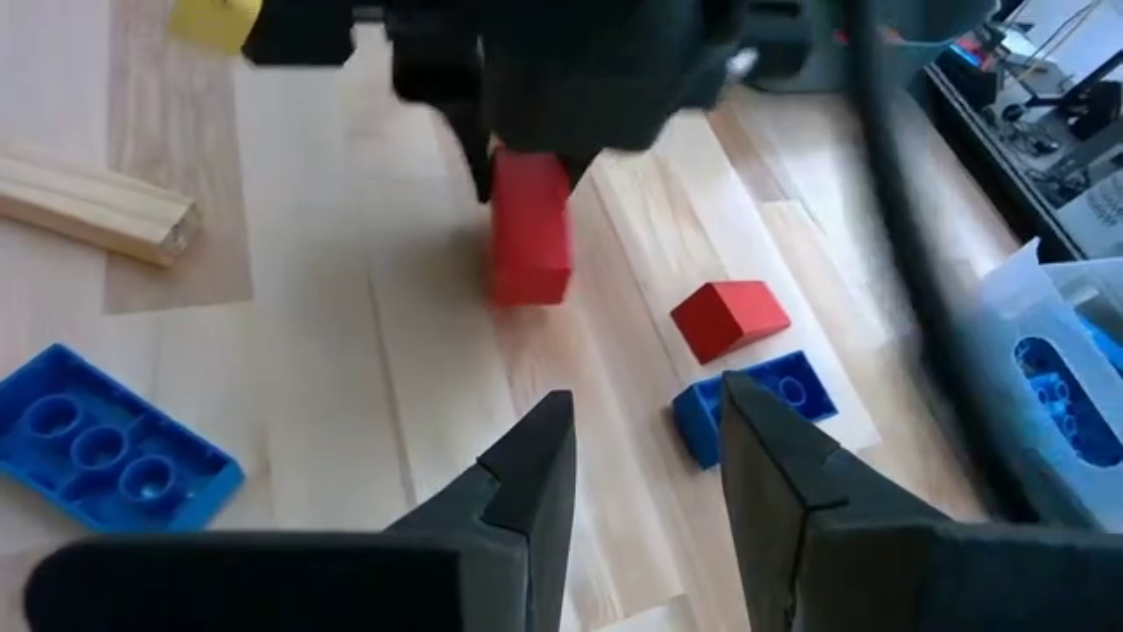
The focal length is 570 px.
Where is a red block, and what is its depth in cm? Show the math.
Pixel: (730, 315)
Endpoints: (715, 283), (742, 345)
Size in pixels = sqrt((742 - 715)^2 + (345 - 283)^2) = 68 px
Actual size: about 3.0 cm
Distance = focal length * actual size / size in pixels = 570 * 3.0 / 68 = 25.1 cm
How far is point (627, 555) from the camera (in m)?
0.209
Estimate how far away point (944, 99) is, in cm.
44.2
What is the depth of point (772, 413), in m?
0.085
